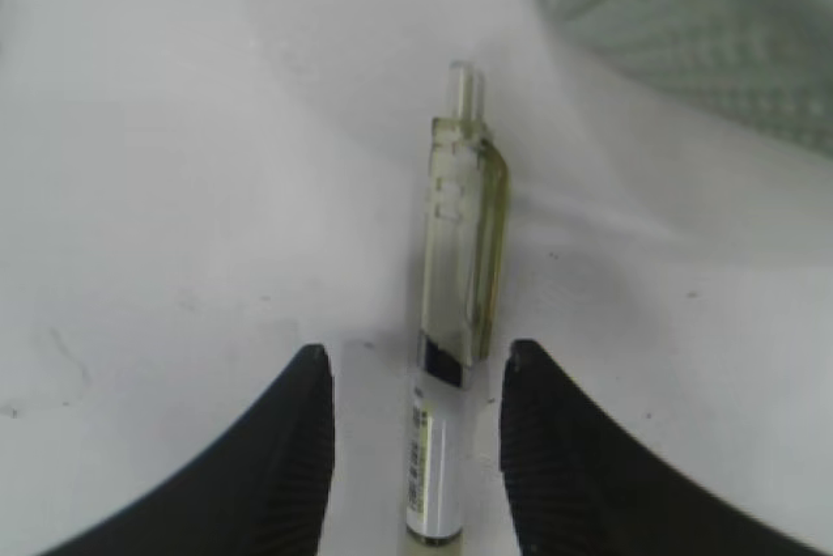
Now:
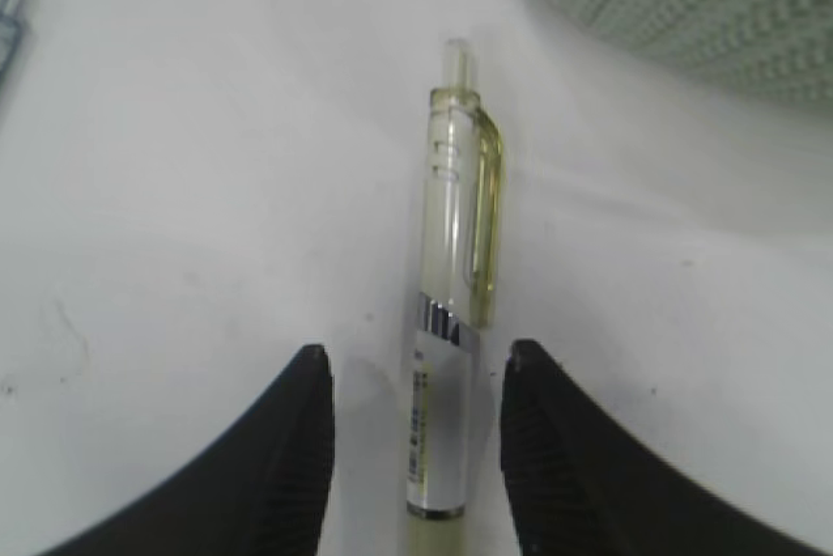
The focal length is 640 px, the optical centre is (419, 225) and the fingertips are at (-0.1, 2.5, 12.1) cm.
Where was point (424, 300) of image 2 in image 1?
[424, 340]
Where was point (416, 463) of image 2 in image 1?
[416, 494]
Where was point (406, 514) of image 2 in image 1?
[406, 535]
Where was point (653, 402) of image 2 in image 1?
[648, 425]
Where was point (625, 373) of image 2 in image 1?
[622, 399]
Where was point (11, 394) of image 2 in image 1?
[15, 416]
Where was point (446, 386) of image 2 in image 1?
[446, 423]
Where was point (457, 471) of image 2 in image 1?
[454, 501]
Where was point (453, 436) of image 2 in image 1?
[451, 468]
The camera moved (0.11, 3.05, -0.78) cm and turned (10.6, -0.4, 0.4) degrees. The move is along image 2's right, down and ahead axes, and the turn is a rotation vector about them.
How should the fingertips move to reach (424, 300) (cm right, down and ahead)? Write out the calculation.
Same point in image 1: (424, 340)
Lens distortion: small
With the camera's turn undone = (424, 340) rotated by (-10.6, 0.4, -0.4) degrees = (430, 468)
Disparity in y = 468 - 300 = 168 px
Pixels from centre = 468 - 225 = 243 px
Depth = (focal length * move down - pixels from centre * move ahead) / disparity = (640 * 3.05 - 243 * (-0.78)) / 168 = (1952 - (-189.54)) / 168 = 2141.54 / 168 = 12.7 cm
Right of the camera = (x - centre x) * depth / focal length = (424 - 419) * 12.7 / 640 = 0.1 cm
Down from the camera = (y - centre y) * depth / focal length = (300 - 225) * 12.7 / 640 = 1.5 cm
Offset = (right, down, depth) - fingertips = (0.1, 1.5, 12.7) - (-0.1, 2.5, 12.1) = (0.2, -1.0, 0.6) cm
Is that point where the fingertips would close? maybe
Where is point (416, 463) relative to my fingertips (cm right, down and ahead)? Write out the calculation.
Same point in image 1: (416, 494)
Lens distortion: small
With the camera's turn undone = (416, 494) rotated by (-10.6, 0.4, -0.4) degrees = (423, 647)
Disparity in y = 647 - 463 = 184 px
Pixels from centre = 647 - 225 = 422 px
Depth = (focal length * move down - pixels from centre * move ahead) / disparity = (640 * 3.05 - 422 * (-0.78)) / 184 = (1952 - (-329.16)) / 184 = 2281.16 / 184 = 12.4 cm
Right of the camera = (x - centre x) * depth / focal length = (416 - 419) * 12.4 / 640 = -0.1 cm
Down from the camera = (y - centre y) * depth / focal length = (463 - 225) * 12.4 / 640 = 4.6 cm
Offset = (right, down, depth) - fingertips = (-0.1, 4.6, 12.4) - (-0.1, 2.5, 12.1) = (0.0, 2.1, 0.3) cm
Is that point where the fingertips would close? no
